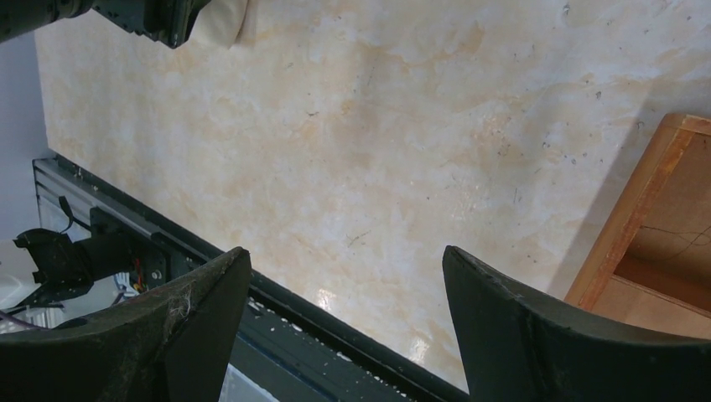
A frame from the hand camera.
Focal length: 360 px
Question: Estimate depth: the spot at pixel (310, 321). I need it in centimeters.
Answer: 39.9 cm.

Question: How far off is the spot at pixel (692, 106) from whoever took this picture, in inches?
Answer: 8.0 in.

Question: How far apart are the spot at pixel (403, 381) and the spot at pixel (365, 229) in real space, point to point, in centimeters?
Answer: 15.6 cm.

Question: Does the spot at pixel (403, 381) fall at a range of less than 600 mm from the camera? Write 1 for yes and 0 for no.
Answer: 1

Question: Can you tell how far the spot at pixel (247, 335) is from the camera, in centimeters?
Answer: 45.3 cm.

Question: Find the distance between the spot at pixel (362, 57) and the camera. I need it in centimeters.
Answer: 29.6 cm.

